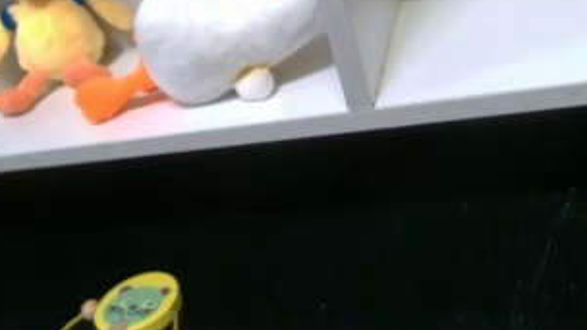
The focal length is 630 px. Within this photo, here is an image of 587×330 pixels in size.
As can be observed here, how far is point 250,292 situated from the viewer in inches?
14.27

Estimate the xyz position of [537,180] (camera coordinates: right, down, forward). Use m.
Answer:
(0.141, 0.008, 0.370)

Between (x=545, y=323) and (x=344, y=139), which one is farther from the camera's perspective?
(x=344, y=139)

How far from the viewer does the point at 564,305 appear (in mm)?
296

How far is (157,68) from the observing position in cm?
36.7

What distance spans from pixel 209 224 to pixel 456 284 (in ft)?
0.564

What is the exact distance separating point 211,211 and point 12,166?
0.132 m

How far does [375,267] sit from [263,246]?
7.6 cm

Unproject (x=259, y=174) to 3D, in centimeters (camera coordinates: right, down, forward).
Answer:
(-2.5, 0.6, 45.9)

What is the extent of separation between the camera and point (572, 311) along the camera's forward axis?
0.961ft

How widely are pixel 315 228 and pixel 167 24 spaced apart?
15.1 centimetres

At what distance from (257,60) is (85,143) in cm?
11.7

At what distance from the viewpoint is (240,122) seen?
34.3 centimetres

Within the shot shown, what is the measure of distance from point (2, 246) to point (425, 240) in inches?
12.58

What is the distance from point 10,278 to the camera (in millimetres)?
444

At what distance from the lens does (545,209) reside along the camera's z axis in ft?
1.146

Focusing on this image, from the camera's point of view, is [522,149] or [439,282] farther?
[522,149]

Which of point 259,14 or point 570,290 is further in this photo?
point 259,14

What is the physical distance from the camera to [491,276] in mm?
323

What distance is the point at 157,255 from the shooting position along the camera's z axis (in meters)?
0.415

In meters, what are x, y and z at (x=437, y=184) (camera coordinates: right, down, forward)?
(0.088, 0.011, 0.392)

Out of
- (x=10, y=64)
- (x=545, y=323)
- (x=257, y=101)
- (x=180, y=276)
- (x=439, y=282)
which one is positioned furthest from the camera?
(x=10, y=64)

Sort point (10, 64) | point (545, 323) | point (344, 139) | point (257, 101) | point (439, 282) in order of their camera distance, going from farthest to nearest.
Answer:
point (10, 64)
point (344, 139)
point (257, 101)
point (439, 282)
point (545, 323)
